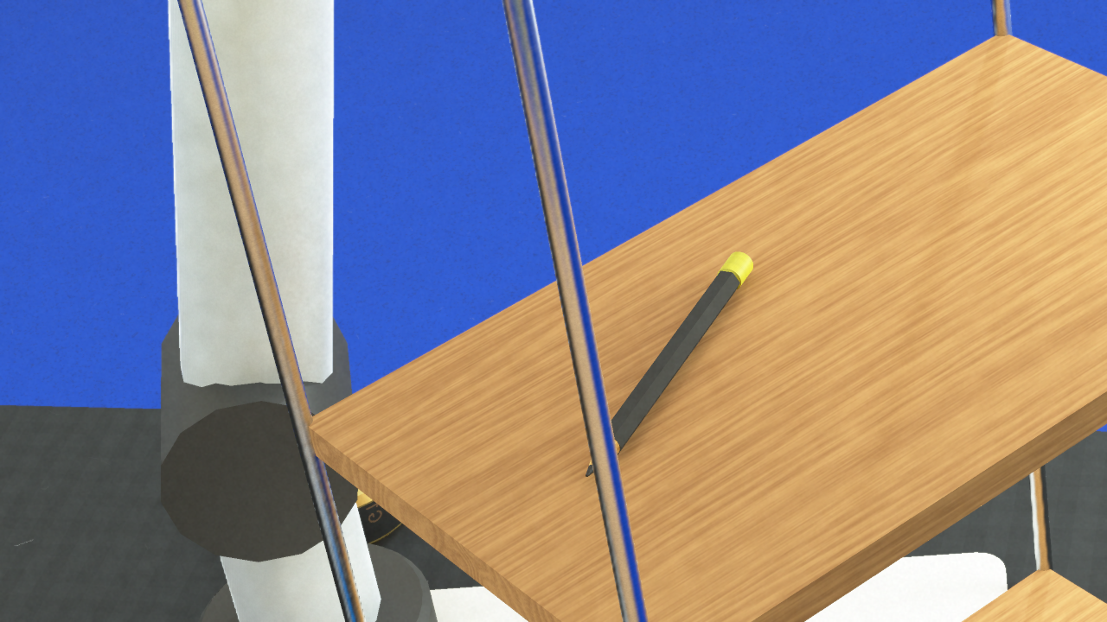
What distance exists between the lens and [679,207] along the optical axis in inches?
124.36

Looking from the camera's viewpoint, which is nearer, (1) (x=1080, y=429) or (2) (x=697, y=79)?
(1) (x=1080, y=429)

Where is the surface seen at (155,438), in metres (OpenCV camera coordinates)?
(-0.237, 0.076, 1.634)

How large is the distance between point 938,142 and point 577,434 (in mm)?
229

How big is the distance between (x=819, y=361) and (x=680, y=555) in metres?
0.118

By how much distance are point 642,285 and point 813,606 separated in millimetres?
200

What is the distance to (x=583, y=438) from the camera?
1.022 metres

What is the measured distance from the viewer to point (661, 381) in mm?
1031

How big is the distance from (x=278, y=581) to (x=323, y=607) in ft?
0.096

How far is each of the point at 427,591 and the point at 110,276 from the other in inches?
73.91

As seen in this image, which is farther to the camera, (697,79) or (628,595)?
(697,79)

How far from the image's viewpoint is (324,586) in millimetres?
1370

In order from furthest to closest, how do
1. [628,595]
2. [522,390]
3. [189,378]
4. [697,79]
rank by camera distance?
1. [697,79]
2. [189,378]
3. [522,390]
4. [628,595]

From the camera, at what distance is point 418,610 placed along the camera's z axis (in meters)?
1.409

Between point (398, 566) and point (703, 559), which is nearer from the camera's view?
point (703, 559)

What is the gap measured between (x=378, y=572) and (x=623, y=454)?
45.3cm

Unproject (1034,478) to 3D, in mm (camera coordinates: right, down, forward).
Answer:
(237, 82, 1354)

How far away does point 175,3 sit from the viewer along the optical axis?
3.949 ft

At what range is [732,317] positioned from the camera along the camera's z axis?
107.1cm

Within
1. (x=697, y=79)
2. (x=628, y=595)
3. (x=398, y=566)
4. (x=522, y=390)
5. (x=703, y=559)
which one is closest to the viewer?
(x=628, y=595)

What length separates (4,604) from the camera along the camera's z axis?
1.527 m

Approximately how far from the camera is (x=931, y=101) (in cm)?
117.8

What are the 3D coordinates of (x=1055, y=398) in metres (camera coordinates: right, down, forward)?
(0.182, 0.032, 0.996)
